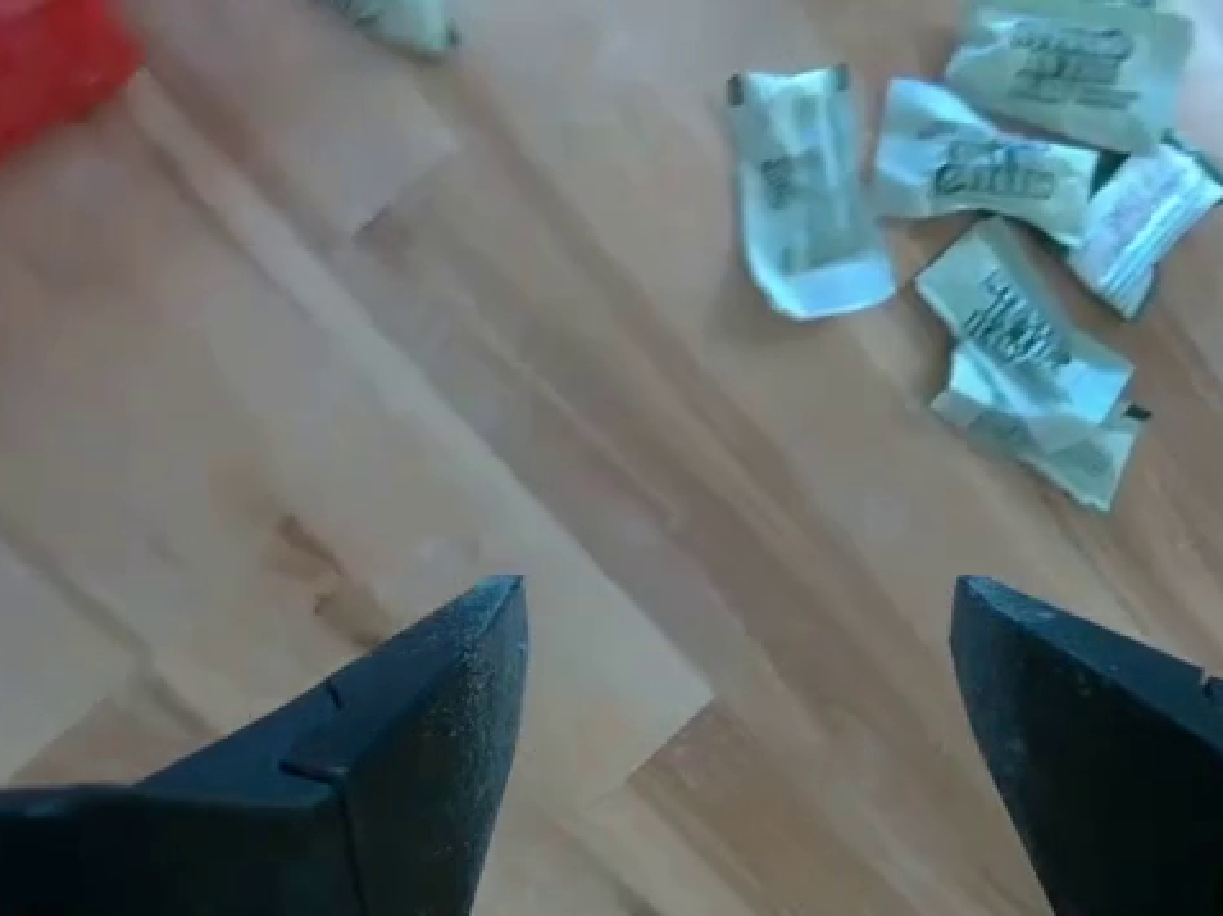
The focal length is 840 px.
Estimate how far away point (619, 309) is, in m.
0.20
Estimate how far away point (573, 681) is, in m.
0.21
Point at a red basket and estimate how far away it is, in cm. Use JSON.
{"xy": [19, 62], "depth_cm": 16.6}
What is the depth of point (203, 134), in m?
0.19
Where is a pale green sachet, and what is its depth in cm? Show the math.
Pixel: (816, 245)
Endpoints: (775, 74), (830, 314)
Size in the image = √((830 − 775)² + (314 − 74)²) = 246 px
Actual size ≈ 6.1 cm
Depth = focal length × actual size ÷ size in the image = 840 × 6.1 ÷ 246 = 20.8 cm
